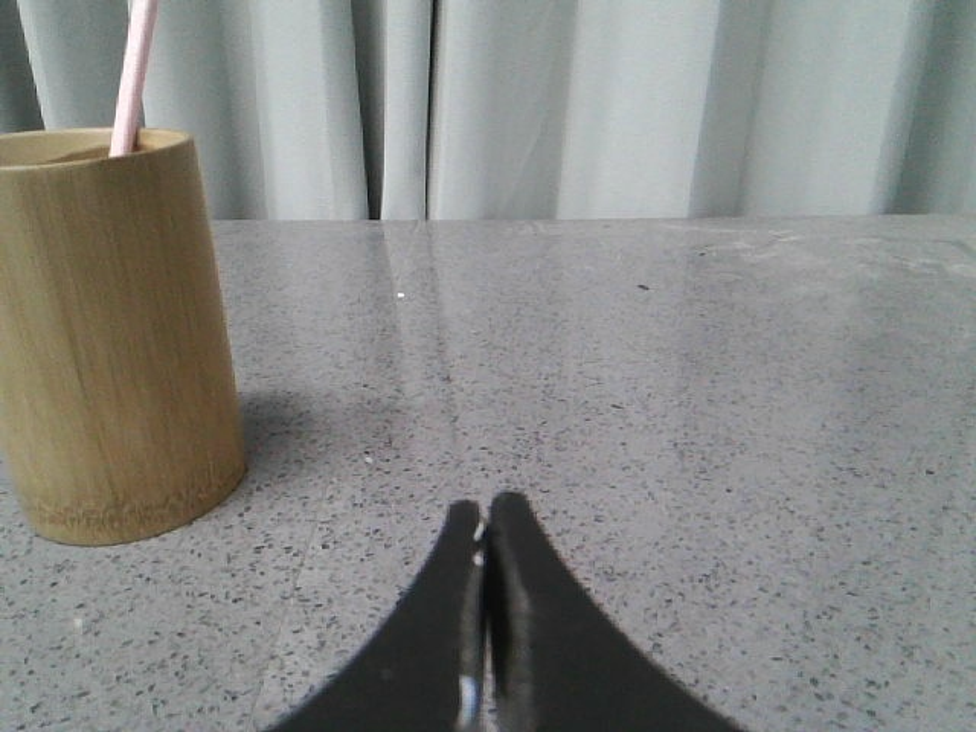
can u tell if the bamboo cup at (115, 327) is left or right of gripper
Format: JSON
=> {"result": "left"}
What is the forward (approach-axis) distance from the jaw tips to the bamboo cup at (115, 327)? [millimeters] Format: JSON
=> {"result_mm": 118}
